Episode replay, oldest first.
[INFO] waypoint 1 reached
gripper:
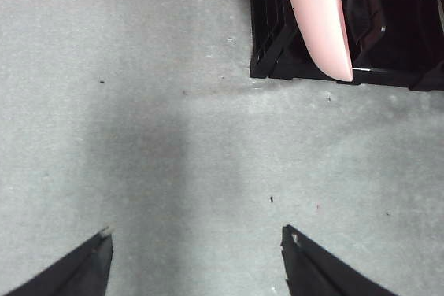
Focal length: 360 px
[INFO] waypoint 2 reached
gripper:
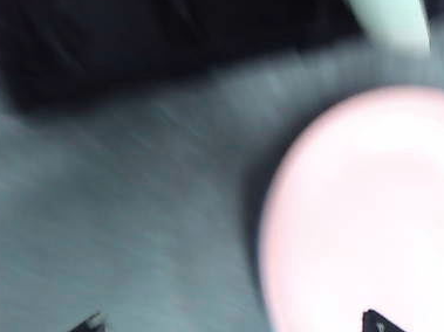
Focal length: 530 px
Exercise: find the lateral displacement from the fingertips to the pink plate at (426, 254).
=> right 116 millimeters
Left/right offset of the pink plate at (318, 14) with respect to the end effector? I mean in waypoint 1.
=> right 72 millimeters
